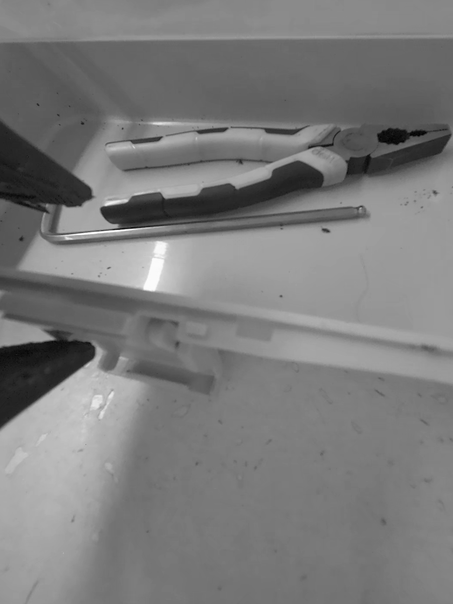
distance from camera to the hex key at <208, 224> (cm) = 14.9
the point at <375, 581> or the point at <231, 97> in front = point at <375, 581>
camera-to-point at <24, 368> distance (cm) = 7.5
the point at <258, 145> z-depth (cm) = 15.1
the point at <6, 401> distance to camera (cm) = 6.6
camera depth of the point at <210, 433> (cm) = 12.5
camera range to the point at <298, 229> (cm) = 14.0
